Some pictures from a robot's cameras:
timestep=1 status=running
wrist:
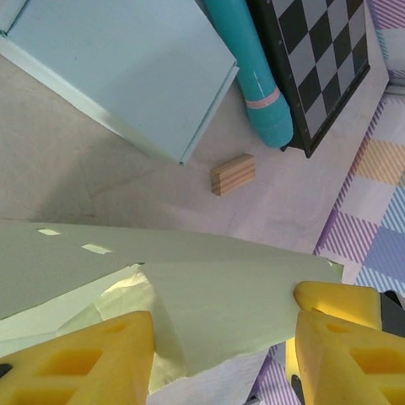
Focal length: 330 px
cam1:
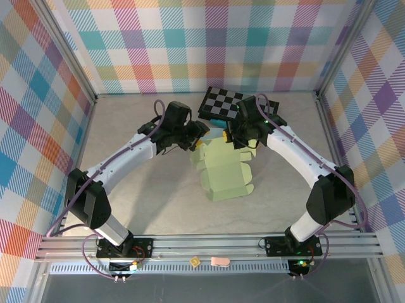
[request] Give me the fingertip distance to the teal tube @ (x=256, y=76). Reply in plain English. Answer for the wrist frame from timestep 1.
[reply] Measured at the fingertips, my distance to the teal tube @ (x=256, y=76) is 11.0in.
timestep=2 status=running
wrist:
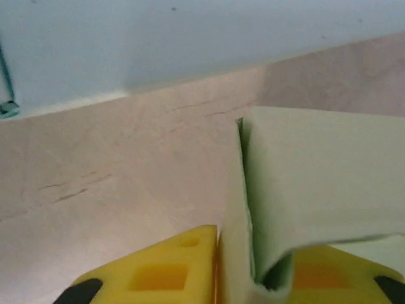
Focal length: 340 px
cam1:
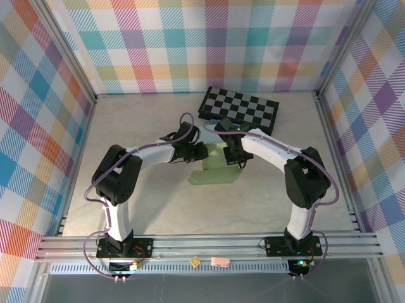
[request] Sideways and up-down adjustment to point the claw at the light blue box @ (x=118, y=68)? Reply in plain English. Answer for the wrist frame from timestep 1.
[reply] Lining the jaws up with the light blue box @ (x=118, y=68) requires a translation of 2.6in left and 2.3in up.
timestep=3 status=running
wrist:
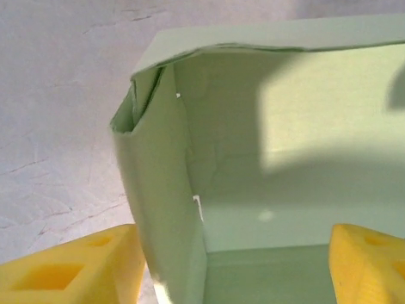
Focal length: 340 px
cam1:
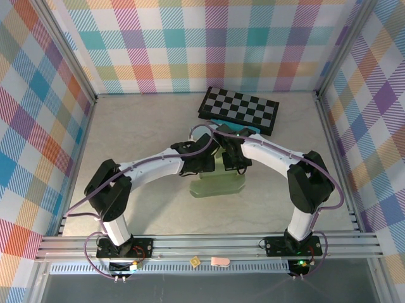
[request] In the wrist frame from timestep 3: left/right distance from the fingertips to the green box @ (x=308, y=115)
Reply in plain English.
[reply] Centering the tool tip on the green box @ (x=308, y=115) calls for a sideways translation of 1.1in right.
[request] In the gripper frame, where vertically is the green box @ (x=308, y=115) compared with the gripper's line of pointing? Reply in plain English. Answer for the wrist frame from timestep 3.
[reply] In the gripper's frame, the green box @ (x=308, y=115) sits relative to its pointing line, up or down, at 0.6in up.
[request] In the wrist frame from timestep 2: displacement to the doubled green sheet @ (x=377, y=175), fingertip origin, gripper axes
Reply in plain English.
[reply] The TCP reaches the doubled green sheet @ (x=377, y=175) after a tool-frame translation of 0.9in right, 1.5in up and 0.8in back.
